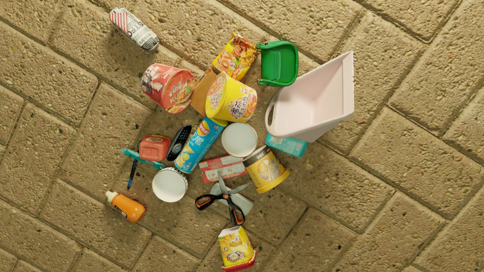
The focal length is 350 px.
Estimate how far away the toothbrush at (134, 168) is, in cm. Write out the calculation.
Edge pixels: (140, 140), (128, 189)
Actual span across the view: about 17.1 cm
Span in the image = sqrt((140 - 128)^2 + (189 - 140)^2) = 50 px
Distance from the camera = focal length * actual span / span in the image = 350 * 17.1 / 50 = 119.7 cm
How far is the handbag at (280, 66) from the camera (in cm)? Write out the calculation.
Edge pixels: (277, 40), (277, 86)
Actual span across the view: about 13.4 cm
Span in the image = 86 - 40 = 46 px
Distance from the camera = focal length * actual span / span in the image = 350 * 13.4 / 46 = 102.0 cm
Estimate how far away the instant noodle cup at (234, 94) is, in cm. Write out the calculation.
Edge pixels: (206, 97), (257, 97)
Actual span across the view: about 14.9 cm
Span in the image = 257 - 206 = 51 px
Distance from the camera = focal length * actual span / span in the image = 350 * 14.9 / 51 = 102.3 cm
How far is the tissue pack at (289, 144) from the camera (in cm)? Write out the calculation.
Edge pixels: (266, 139), (305, 150)
Actual span across the view: about 12.8 cm
Span in the image = sqrt((305 - 266)^2 + (150 - 139)^2) = 41 px
Distance from the camera = focal length * actual span / span in the image = 350 * 12.8 / 41 = 109.3 cm
